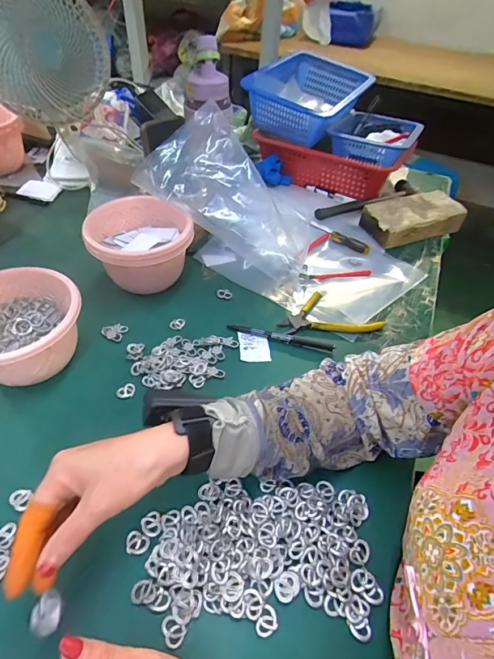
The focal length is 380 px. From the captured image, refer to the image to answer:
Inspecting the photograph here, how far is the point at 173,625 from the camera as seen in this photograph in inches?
12.33

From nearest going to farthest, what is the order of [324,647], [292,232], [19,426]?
[324,647], [19,426], [292,232]

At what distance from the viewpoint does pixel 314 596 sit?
0.332m

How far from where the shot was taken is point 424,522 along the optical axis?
0.271 metres

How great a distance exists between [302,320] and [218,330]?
12.2 centimetres

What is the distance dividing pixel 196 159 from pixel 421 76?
79.64 inches

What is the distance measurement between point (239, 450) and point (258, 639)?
15.1cm

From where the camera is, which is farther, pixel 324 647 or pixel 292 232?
pixel 292 232

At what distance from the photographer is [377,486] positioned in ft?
1.298

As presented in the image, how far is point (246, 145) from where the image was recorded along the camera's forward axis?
0.899 m

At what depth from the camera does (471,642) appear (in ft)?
0.709

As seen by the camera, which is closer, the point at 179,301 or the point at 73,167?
the point at 179,301

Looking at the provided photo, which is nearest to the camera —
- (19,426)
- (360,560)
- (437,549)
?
(437,549)

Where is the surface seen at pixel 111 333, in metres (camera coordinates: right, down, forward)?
(-0.185, 0.006, 0.523)

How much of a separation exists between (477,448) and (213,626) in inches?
9.97

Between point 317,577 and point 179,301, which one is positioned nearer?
point 317,577

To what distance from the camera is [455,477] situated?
269 millimetres

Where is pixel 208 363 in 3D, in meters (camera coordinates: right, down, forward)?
(-0.051, 0.044, 0.499)

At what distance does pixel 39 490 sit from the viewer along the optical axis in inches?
10.82

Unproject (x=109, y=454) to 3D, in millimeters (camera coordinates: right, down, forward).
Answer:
(-104, 94, 289)

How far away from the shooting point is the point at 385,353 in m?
0.381

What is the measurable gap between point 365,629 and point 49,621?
24.5cm

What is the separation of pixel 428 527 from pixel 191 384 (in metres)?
0.297
